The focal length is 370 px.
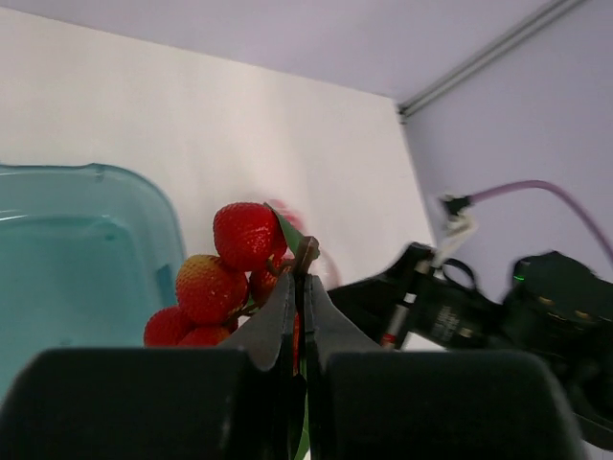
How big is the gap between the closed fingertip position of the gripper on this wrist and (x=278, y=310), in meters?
0.048

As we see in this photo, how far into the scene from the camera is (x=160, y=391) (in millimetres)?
31

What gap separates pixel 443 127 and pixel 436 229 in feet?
0.822

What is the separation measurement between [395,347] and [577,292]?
0.146 m

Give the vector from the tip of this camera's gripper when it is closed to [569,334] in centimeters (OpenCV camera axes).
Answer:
(18.2, 5.1, 10.6)

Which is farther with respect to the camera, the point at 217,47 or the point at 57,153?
the point at 217,47

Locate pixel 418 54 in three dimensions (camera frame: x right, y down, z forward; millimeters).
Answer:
(239, -389, 803)

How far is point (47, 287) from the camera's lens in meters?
0.428

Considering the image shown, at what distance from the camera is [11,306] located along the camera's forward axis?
0.404m

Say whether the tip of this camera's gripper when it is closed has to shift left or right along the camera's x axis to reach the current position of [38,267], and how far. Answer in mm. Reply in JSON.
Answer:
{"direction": "left", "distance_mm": 310}

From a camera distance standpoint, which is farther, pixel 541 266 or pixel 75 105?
pixel 75 105

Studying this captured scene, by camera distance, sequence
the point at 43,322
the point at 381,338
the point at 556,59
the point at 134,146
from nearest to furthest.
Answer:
the point at 381,338 < the point at 43,322 < the point at 134,146 < the point at 556,59

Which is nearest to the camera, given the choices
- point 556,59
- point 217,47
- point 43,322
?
point 43,322

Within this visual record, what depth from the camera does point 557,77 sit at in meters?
0.721

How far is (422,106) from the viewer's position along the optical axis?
951 mm

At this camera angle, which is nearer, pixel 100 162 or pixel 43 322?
pixel 43 322

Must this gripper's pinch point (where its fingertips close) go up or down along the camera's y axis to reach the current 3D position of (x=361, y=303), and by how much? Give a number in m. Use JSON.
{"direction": "down", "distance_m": 0.047}

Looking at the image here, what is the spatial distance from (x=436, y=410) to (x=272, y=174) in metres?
0.659

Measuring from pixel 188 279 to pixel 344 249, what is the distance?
1.862 feet

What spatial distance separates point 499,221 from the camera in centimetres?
83.0

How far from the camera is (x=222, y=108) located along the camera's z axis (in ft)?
2.131

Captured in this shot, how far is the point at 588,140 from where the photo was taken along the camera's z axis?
69.3cm

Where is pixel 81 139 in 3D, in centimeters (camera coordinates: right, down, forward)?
(-30.4, -12.6, 49.7)

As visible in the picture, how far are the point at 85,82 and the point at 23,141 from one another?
0.124 metres

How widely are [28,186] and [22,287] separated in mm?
120

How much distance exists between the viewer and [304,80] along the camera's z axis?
0.798m

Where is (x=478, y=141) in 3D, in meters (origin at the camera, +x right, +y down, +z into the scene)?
(0.391, -0.211, 0.850)
